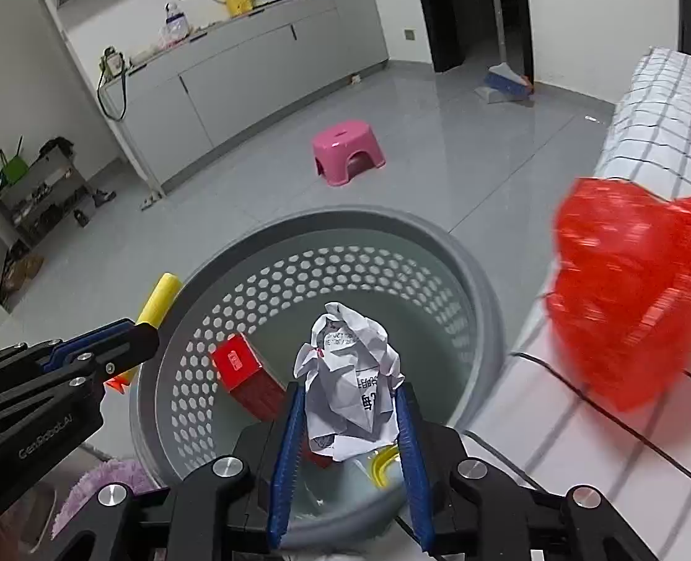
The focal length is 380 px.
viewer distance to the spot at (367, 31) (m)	2.52
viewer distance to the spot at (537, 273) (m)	1.11
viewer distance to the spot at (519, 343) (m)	0.17
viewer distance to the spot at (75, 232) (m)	2.37
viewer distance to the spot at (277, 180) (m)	1.87
